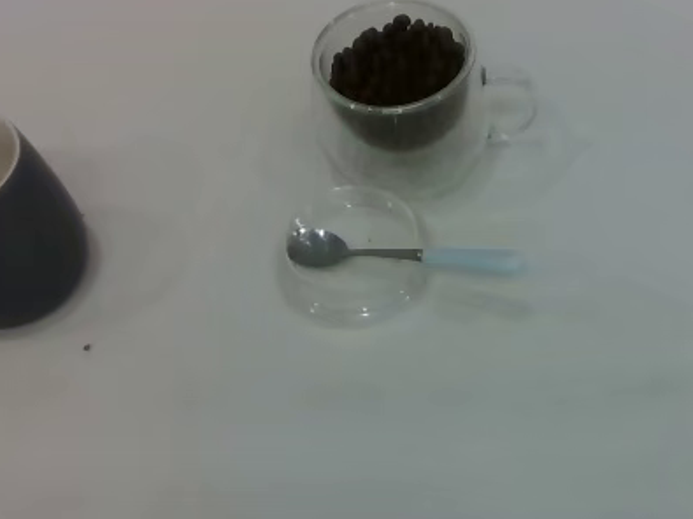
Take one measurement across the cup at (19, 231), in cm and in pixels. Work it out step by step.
True size ≈ 10.2 cm
Endpoints: (19, 132), (19, 327)
Size in pixels = 327 - 132 = 195 px
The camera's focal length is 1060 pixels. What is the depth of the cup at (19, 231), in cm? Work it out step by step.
Depth = focal length * true size / size in pixels = 1060 * 10.2 / 195 = 55.4 cm
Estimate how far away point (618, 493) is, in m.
0.500
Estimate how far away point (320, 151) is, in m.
0.618
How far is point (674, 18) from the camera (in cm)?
66.0
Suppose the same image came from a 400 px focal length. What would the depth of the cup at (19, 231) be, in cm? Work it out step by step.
Depth = focal length * true size / size in pixels = 400 * 10.2 / 195 = 20.9 cm
